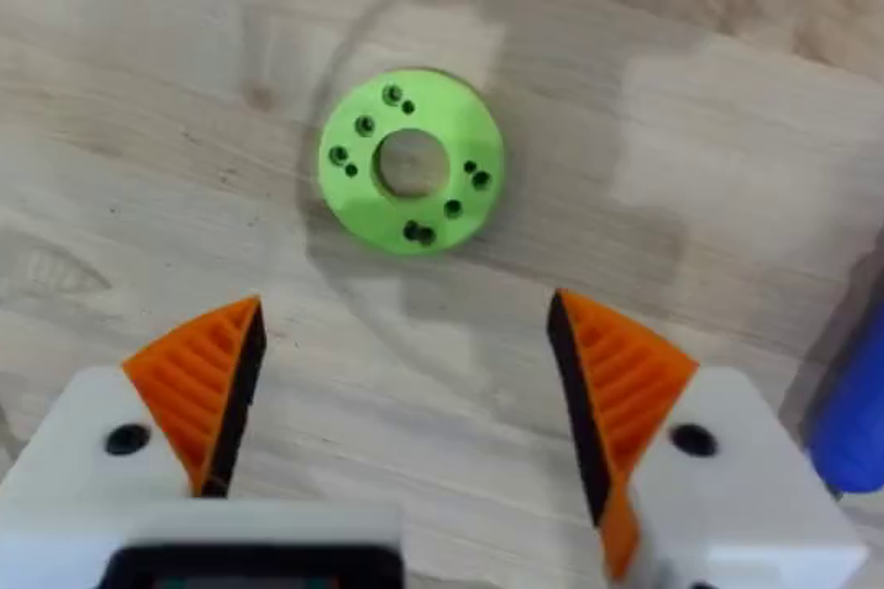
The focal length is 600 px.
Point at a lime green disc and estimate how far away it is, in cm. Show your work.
Pixel: (411, 98)
Endpoints: (320, 161), (503, 161)
Apparent size = 503 − 320 = 183 px
Actual size ≈ 8.7 cm
Depth = focal length × actual size ÷ apparent size = 600 × 8.7 ÷ 183 = 28.5 cm
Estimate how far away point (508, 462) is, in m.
0.36
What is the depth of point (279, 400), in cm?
36.2
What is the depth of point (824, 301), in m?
0.31
